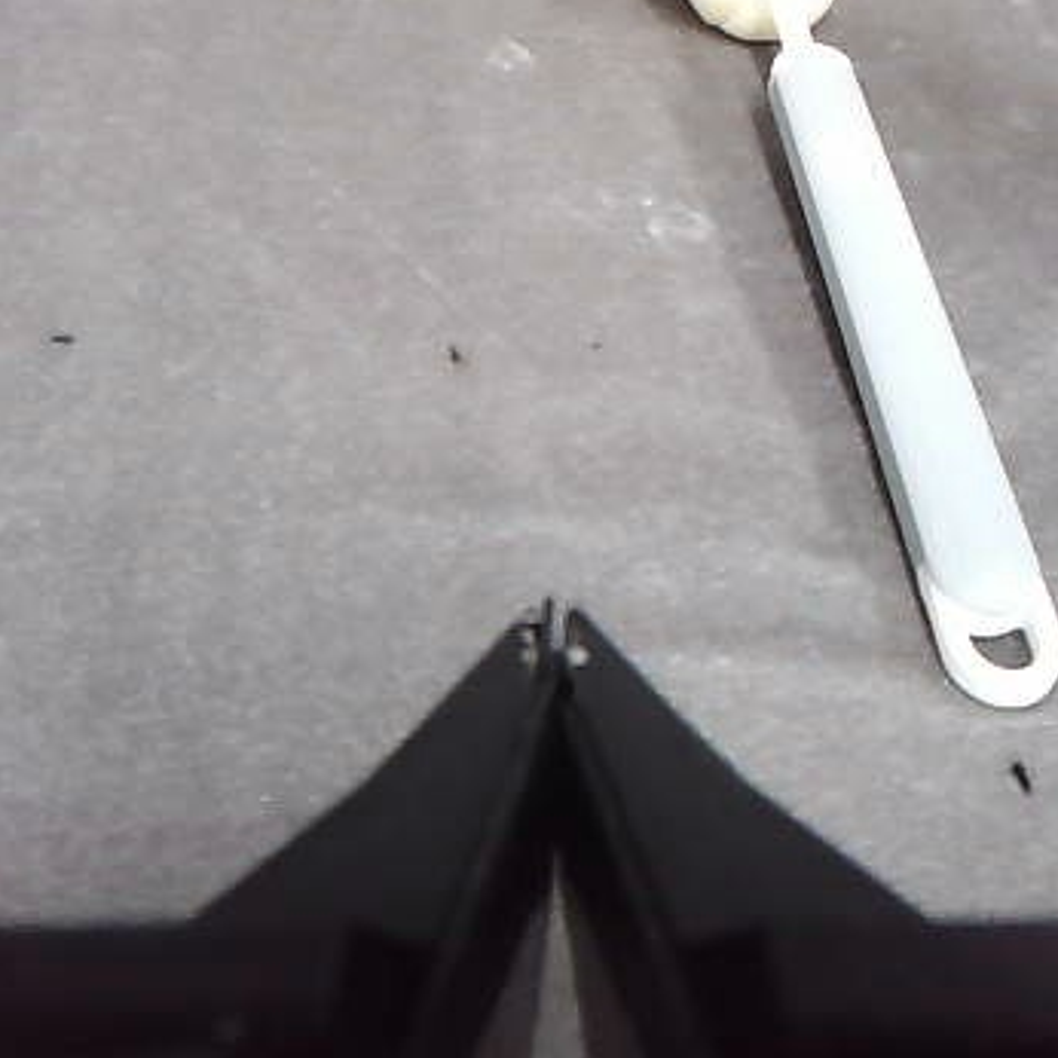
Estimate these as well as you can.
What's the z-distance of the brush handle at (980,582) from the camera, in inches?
Approx. 9.0 inches.

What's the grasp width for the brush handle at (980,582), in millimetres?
Approx. 20 millimetres.

